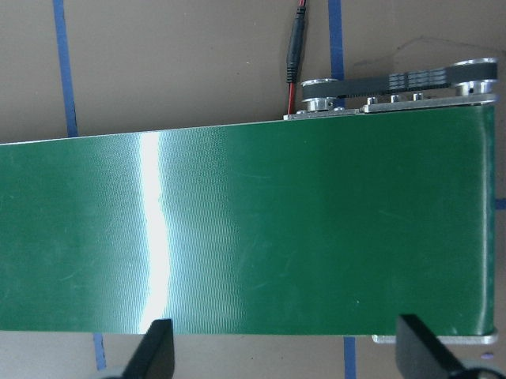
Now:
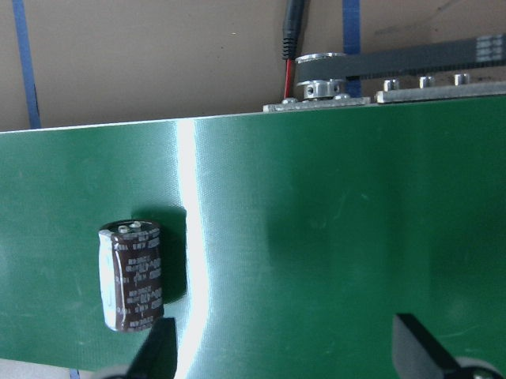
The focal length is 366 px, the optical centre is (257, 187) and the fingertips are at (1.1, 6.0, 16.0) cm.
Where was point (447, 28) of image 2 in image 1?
[405, 61]
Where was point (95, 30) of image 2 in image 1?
[130, 58]
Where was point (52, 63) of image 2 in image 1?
[91, 84]
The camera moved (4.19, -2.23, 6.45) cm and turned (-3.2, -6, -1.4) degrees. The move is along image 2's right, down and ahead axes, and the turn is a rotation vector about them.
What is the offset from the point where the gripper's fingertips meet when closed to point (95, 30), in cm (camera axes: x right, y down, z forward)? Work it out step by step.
In image 1: (130, 58)
Lens distortion: small
Without the rotation = (130, 58) rotated by (3.2, 6, 1.4) degrees = (173, 36)
Disparity in x = 173 - 95 = 78 px
Pixels from centre = 173 - 257 = -84 px
Depth = (focal length * move right - pixels from centre * move ahead) / disparity = (366 * 4.19 - (-84) * 6.45) / 78 = (1533.54 - (-541.8)) / 78 = 2075.34 / 78 = 26.6 cm
Right of the camera = (x - centre x) * depth / focal length = (95 - 257) * 26.6 / 366 = -11.8 cm
Down from the camera = (y - centre y) * depth / focal length = (30 - 187) * 26.6 / 366 = -11.4 cm
From the fingertips = (right, down, depth) - fingertips = (-11.8, -11.4, 26.6) - (1.1, 6.0, 16.0) = (-12.9, -17.4, 10.6) cm
Between the fingers? no
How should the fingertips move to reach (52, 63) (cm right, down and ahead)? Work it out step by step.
In image 1: (91, 84)
Lens distortion: small
Without the rotation = (91, 84) rotated by (3.2, 6, 1.4) degrees = (136, 63)
Disparity in x = 136 - 52 = 84 px
Pixels from centre = 136 - 257 = -121 px
Depth = (focal length * move right - pixels from centre * move ahead) / disparity = (366 * 4.19 - (-121) * 6.45) / 84 = (1533.54 - (-780.45)) / 84 = 2313.99 / 84 = 27.5 cm
Right of the camera = (x - centre x) * depth / focal length = (52 - 257) * 27.5 / 366 = -15.4 cm
Down from the camera = (y - centre y) * depth / focal length = (63 - 187) * 27.5 / 366 = -9.3 cm
From the fingertips = (right, down, depth) - fingertips = (-15.4, -9.3, 27.5) - (1.1, 6.0, 16.0) = (-16.5, -15.3, 11.5) cm
Between the fingers? no
